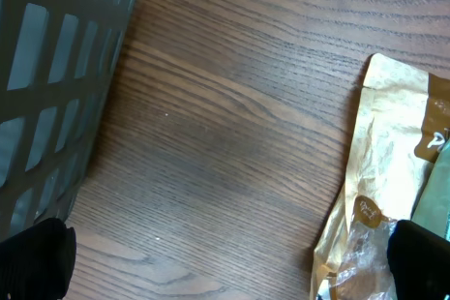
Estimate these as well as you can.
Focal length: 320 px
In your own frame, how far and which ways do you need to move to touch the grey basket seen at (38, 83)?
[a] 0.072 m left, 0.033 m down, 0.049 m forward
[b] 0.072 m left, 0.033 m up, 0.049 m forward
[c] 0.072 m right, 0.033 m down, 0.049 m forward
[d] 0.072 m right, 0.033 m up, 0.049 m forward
[b] 0.072 m left, 0.033 m up, 0.049 m forward
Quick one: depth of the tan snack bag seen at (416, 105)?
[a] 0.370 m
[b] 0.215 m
[b] 0.215 m
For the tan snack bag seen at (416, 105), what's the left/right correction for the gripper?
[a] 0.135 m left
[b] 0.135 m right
[b] 0.135 m right
